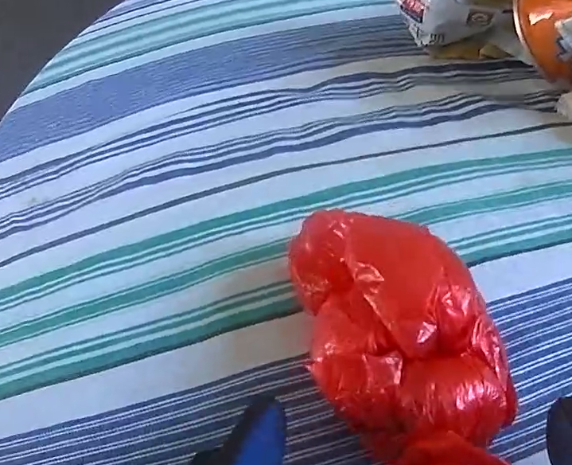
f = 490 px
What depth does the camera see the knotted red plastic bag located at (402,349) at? 12.1 centimeters
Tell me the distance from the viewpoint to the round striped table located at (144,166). 24.3 centimeters
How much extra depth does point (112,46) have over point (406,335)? 20.9 centimeters
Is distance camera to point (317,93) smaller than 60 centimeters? Yes
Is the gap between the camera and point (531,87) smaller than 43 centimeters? Yes
